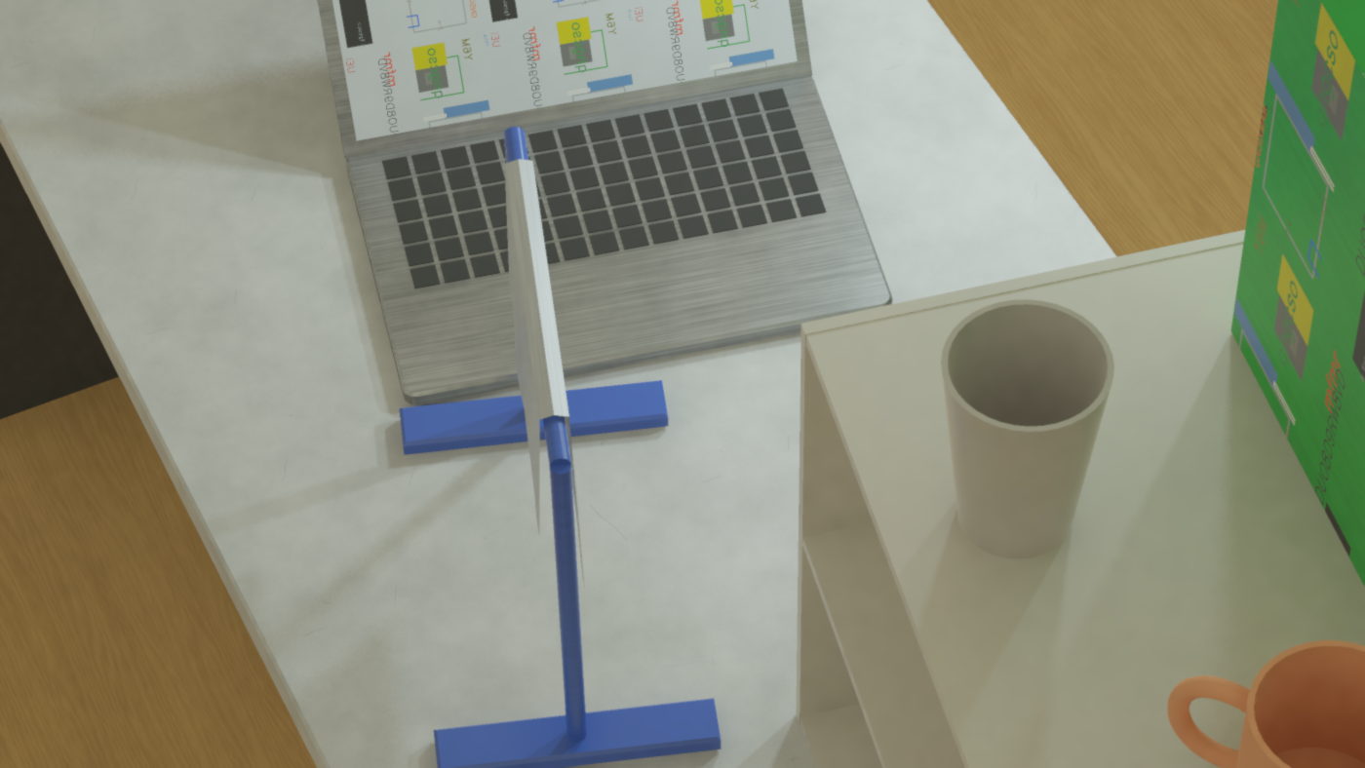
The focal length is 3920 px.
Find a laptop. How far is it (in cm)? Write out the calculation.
Location: (630, 172)
Opposite edges: (356, 205), (826, 115)
Size in pixels = √((826 − 356)² + (205 − 115)²) = 479 px
Real size ≈ 30.7 cm
Depth = focal length × real size ÷ size in pixels = 3920 × 30.7 ÷ 479 = 251.2 cm
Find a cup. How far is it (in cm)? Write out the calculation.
Location: (1028, 387)
Opposite edges: (1020, 299), (1048, 551)
Size in pixels = √((1048 − 1020)² + (551 − 299)²) = 254 px
Real size ≈ 12.5 cm
Depth = focal length × real size ÷ size in pixels = 3920 × 12.5 ÷ 254 = 192.9 cm
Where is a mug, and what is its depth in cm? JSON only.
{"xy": [1286, 710], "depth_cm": 176.7}
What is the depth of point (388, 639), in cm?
226.8
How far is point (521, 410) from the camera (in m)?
2.361
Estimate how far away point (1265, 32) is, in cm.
355.7
